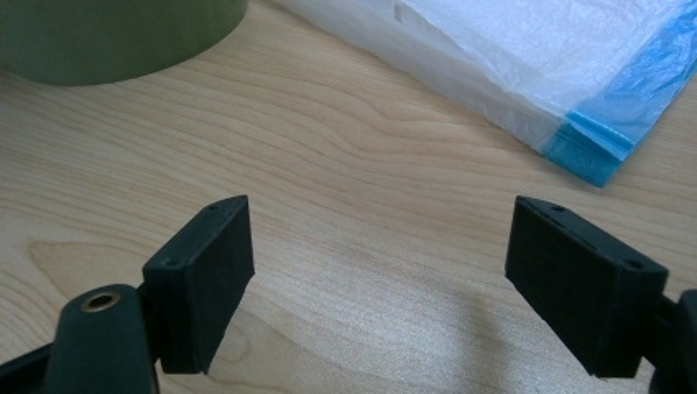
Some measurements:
The z-distance from the camera to pixel (114, 99) is 194 millimeters.
For pixel (295, 107) versus pixel (28, 342), the deeper object is pixel (295, 107).
Looking at pixel (216, 361) and pixel (622, 253), the one further back is pixel (216, 361).
The distance between the lens and pixel (32, 143) is 175 millimeters.
The distance between the lens and pixel (638, 256) is 67 millimeters.
distance from pixel (622, 253) to pixel (32, 143) is roughly 237 millimeters
The estimated distance from pixel (28, 342) to pixel (638, 256) is 169 millimeters.
